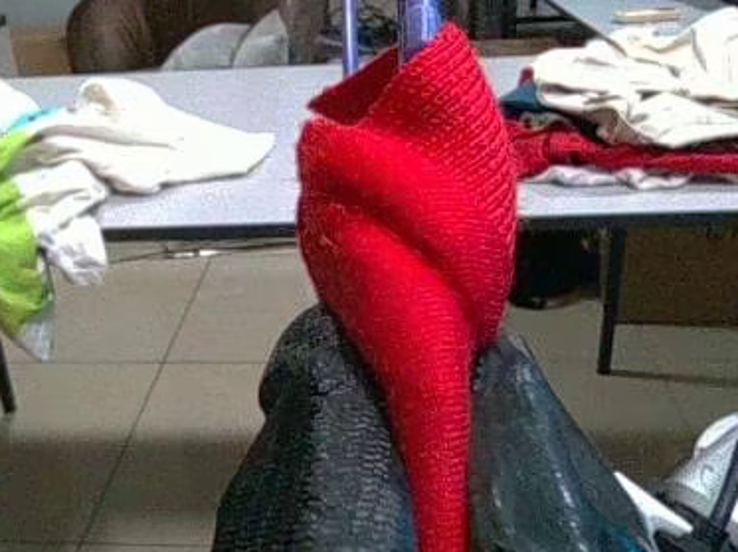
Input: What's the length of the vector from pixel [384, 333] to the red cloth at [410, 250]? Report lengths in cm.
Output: Estimated: 0.9 cm.
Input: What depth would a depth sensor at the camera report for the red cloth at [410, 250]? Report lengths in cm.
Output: Estimated at 7.3 cm.
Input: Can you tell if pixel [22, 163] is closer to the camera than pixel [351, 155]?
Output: Nope
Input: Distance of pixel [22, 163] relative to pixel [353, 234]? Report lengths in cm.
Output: Just about 85.1 cm.
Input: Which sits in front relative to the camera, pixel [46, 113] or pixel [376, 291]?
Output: Closer: pixel [376, 291]
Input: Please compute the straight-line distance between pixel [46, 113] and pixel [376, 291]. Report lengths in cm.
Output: I'd say 93.0 cm.
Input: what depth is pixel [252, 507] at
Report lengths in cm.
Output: Roughly 6.2 cm.
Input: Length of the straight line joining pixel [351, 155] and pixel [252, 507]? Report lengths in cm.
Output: Somewhere around 3.2 cm.
